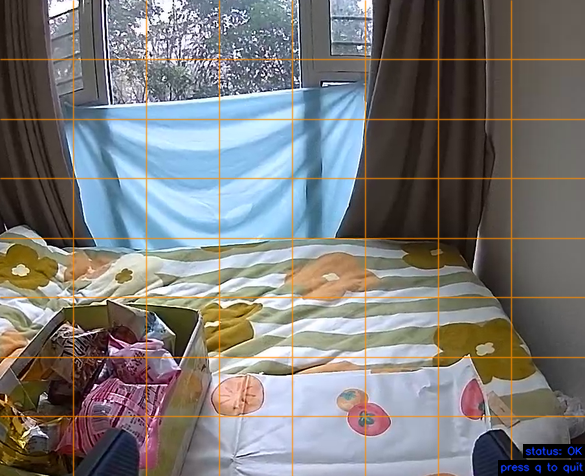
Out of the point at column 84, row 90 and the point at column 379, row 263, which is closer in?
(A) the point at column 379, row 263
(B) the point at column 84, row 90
(A) the point at column 379, row 263
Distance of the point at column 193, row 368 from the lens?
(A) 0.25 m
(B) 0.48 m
(B) 0.48 m
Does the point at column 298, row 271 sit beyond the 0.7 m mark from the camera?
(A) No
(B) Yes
(B) Yes
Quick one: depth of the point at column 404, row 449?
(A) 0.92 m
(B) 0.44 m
(B) 0.44 m
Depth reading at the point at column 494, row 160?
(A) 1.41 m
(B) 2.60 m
(A) 1.41 m
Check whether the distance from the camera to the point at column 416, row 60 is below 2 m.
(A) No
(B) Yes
(B) Yes
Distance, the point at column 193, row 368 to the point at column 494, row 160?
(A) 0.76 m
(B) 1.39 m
(B) 1.39 m
